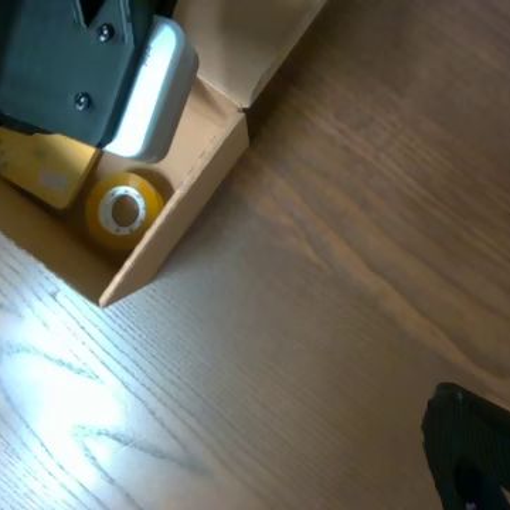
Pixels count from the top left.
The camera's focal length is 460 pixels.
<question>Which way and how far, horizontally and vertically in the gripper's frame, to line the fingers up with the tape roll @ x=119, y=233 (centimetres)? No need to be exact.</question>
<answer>left: 6 cm, then down: 6 cm</answer>
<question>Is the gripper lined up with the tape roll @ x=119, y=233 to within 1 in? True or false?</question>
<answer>false</answer>
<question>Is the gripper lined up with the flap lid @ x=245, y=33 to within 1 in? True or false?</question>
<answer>false</answer>
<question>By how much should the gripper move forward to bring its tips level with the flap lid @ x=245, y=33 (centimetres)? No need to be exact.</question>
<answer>19 cm</answer>
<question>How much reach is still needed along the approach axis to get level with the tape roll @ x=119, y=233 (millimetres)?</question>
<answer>242 mm</answer>
